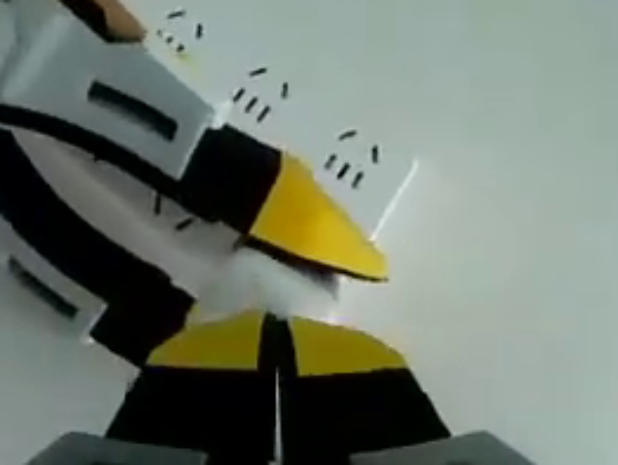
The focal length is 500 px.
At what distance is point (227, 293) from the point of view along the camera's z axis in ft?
0.440

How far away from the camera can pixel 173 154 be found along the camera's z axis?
0.123 metres

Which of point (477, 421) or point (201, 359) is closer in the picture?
point (201, 359)

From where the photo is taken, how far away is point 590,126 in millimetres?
234

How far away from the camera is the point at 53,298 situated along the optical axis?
0.463 feet

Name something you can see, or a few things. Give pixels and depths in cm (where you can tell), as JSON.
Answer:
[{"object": "power strip", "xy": [206, 74]}, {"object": "wide white desk", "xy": [583, 15], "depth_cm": 23.5}, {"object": "charger", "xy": [284, 298], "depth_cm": 13.5}]

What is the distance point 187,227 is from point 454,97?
0.137m

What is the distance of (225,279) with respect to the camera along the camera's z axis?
0.136 m

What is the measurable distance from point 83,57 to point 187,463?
100 mm

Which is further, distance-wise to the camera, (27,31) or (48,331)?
(48,331)

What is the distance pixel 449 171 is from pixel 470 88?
0.043 meters

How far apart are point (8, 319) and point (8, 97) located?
0.470ft

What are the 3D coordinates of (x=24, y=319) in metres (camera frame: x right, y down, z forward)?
(-0.132, 0.049, 0.210)

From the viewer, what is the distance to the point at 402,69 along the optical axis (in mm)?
225

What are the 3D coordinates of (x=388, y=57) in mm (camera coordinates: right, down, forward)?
(38, -82, 225)

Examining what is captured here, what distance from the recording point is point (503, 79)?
0.230 meters

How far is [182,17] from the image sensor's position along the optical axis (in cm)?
19.2
